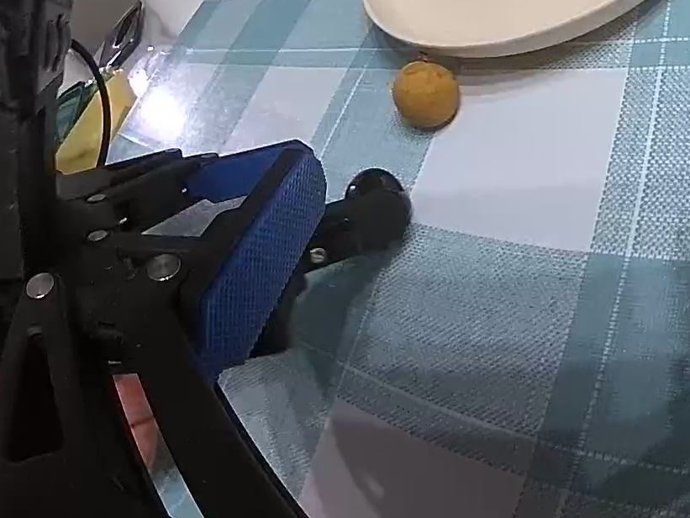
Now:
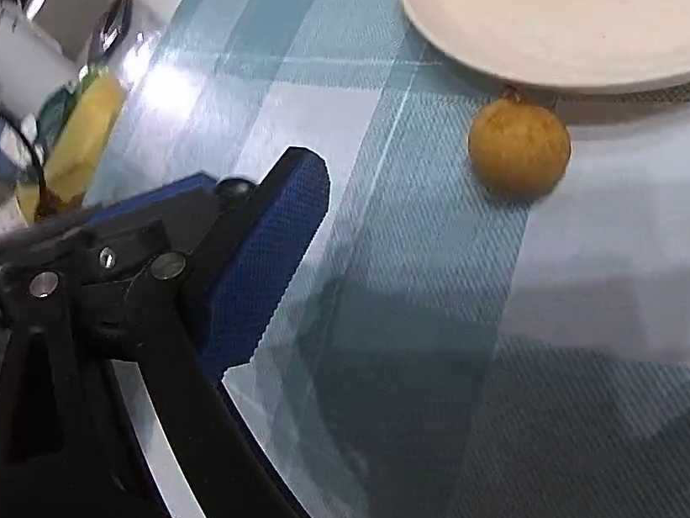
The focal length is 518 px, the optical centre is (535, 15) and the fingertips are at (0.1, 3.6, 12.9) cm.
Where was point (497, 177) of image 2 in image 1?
[407, 108]
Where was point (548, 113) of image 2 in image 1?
[442, 67]
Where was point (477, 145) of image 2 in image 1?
[396, 87]
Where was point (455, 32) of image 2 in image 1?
[402, 25]
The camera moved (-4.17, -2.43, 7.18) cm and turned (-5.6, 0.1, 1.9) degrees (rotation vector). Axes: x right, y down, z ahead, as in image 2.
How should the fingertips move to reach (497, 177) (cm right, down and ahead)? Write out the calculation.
Match in image 1: (407, 108)
Lens distortion: small
Corrected for the turn = (407, 108) rotated by (5.6, -0.1, -1.9) degrees = (410, 61)
Parallax in y = 61 - 177 = -116 px
Pixels from centre = 61 - 15 = 46 px
Depth = (focal length * move down - pixels from centre * move ahead) / parallax = (518 * (-2.43) - 46 * 7.18) / (-116) = (-1258.74 - 330.28) / (-116) = -1589.02 / (-116) = 13.7 cm
Right of the camera = (x - centre x) * depth / focal length = (497 - 535) * 13.7 / 518 = -1.0 cm
Down from the camera = (y - centre y) * depth / focal length = (177 - 15) * 13.7 / 518 = 4.3 cm
Offset = (right, down, depth) - fingertips = (-1.0, 4.3, 13.7) - (0.1, 3.6, 12.9) = (-1.1, 0.7, 0.8) cm
Between the fingers? maybe
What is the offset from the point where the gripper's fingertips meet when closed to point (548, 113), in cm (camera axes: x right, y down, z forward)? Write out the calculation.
Match in image 1: (442, 67)
Lens distortion: small
Corrected for the turn = (442, 67) rotated by (5.6, -0.1, -1.9) degrees = (442, 19)
Parallax in x = 442 - 548 = -106 px
Pixels from centre = 442 - 535 = -93 px
Depth = (focal length * move right - pixels from centre * move ahead) / parallax = (518 * (-4.17) - (-93) * 7.18) / (-106) = (-2160.06 - (-667.74)) / (-106) = -1492.32 / (-106) = 14.1 cm
Right of the camera = (x - centre x) * depth / focal length = (548 - 535) * 14.1 / 518 = 0.4 cm
Down from the camera = (y - centre y) * depth / focal length = (113 - 15) * 14.1 / 518 = 2.7 cm
Offset = (right, down, depth) - fingertips = (0.4, 2.7, 14.1) - (0.1, 3.6, 12.9) = (0.3, -0.9, 1.2) cm
Between the fingers? maybe
